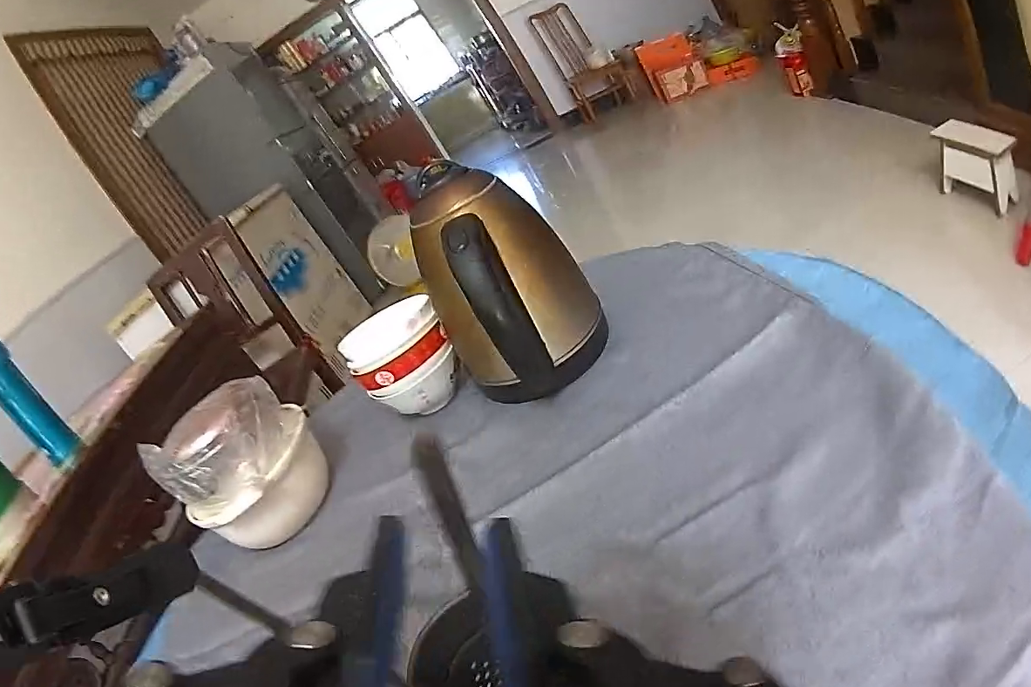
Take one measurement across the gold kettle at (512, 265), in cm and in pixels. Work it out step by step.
Actual span ≈ 13.6 cm
Opposite edges: (436, 311), (559, 238)
Apparent span = √((559 − 436)² + (311 − 238)²) = 143 px
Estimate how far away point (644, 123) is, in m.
3.12
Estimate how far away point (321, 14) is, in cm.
351.3
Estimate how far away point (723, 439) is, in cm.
35.2
